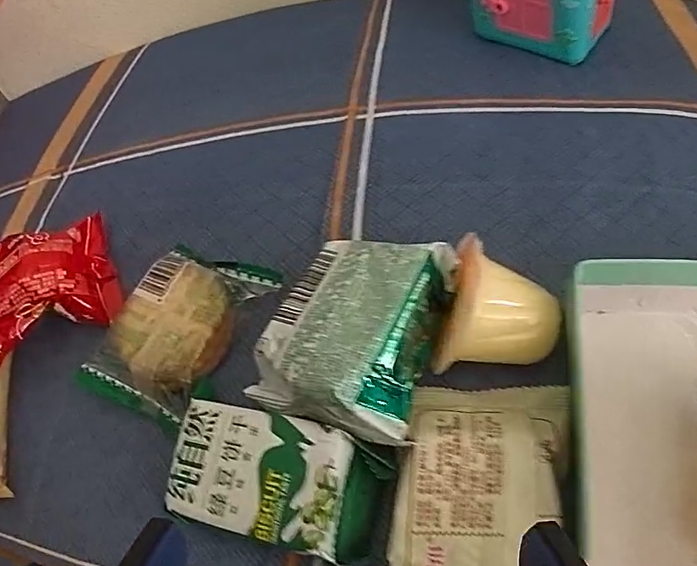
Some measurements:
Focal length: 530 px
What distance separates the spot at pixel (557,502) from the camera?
The camera is 13.6 centimetres from the spot at pixel (557,502).
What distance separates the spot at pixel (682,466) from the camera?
The camera is 14.2 centimetres from the spot at pixel (682,466).
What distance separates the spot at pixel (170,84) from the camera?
The camera is 33.2 centimetres from the spot at pixel (170,84).
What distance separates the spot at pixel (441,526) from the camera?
The camera is 13.8 centimetres from the spot at pixel (441,526).
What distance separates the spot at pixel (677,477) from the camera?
The camera is 14.0 centimetres from the spot at pixel (677,477).
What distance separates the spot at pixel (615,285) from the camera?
The camera is 16.4 centimetres from the spot at pixel (615,285).
